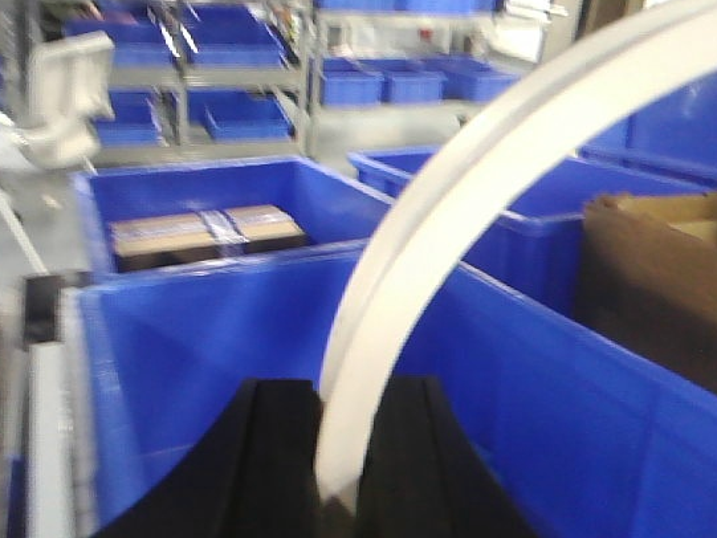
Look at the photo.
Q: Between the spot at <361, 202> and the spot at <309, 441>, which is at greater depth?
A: The spot at <361, 202>
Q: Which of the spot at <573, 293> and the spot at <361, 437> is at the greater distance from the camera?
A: The spot at <573, 293>
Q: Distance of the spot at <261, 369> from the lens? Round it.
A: 25 inches
